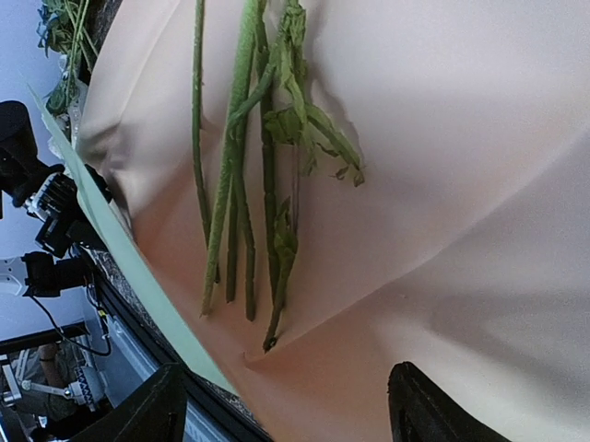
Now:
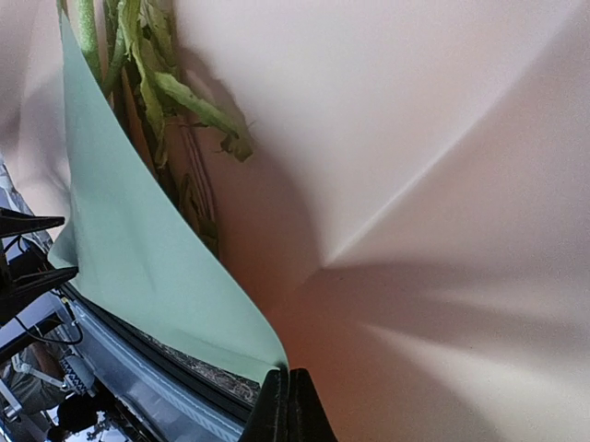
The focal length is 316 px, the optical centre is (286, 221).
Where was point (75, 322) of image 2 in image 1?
[106, 336]
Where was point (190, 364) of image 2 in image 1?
[230, 397]
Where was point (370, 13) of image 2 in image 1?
[469, 135]
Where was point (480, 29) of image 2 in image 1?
[541, 157]
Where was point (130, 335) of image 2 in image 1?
[170, 361]
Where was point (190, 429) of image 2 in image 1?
out of view
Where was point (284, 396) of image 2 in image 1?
on the gripper
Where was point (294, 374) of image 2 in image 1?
on the gripper
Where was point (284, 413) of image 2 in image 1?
on the gripper
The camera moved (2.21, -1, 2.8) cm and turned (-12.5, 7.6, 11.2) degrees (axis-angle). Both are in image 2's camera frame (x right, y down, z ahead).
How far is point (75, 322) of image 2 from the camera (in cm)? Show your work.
In image 1: (106, 336)
Lens distortion: too large to triangulate
Depth ~ 50.0 cm
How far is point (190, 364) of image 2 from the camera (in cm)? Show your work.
In image 1: (230, 397)
Lens distortion: too large to triangulate
Depth ~ 22.5 cm
